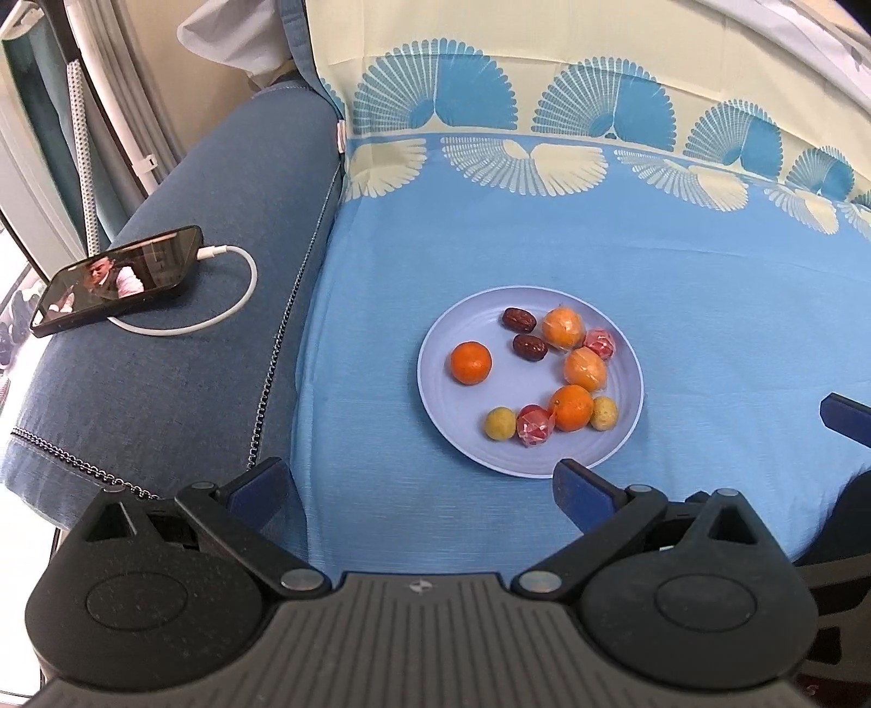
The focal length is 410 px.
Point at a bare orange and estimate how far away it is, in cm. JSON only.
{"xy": [471, 362], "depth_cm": 33.7}
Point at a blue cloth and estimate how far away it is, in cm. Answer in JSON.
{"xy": [681, 305], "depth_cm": 38.7}
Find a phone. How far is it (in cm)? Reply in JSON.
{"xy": [117, 278], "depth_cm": 23.0}
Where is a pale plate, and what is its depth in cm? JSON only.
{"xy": [452, 436], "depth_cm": 30.6}
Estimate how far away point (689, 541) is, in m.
0.063
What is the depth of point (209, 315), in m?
0.253
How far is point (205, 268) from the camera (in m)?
0.265
